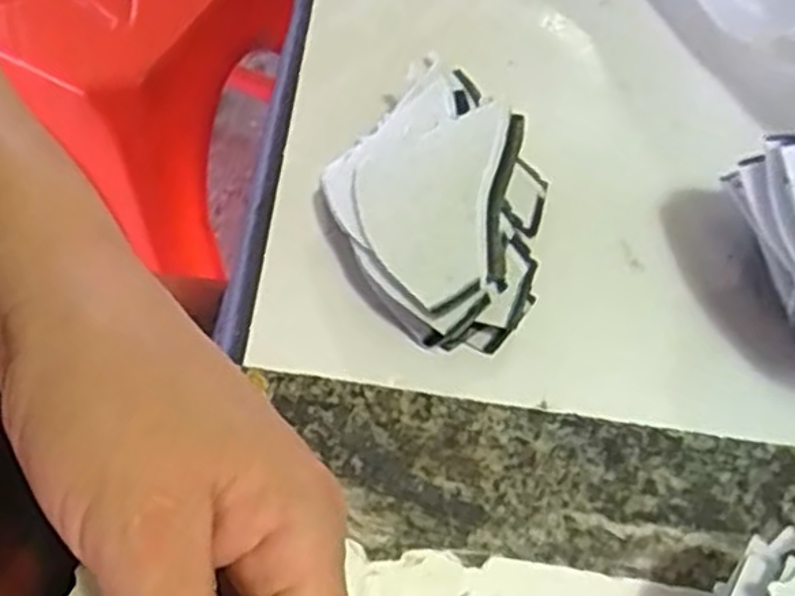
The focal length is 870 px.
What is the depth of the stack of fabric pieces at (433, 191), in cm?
35.6
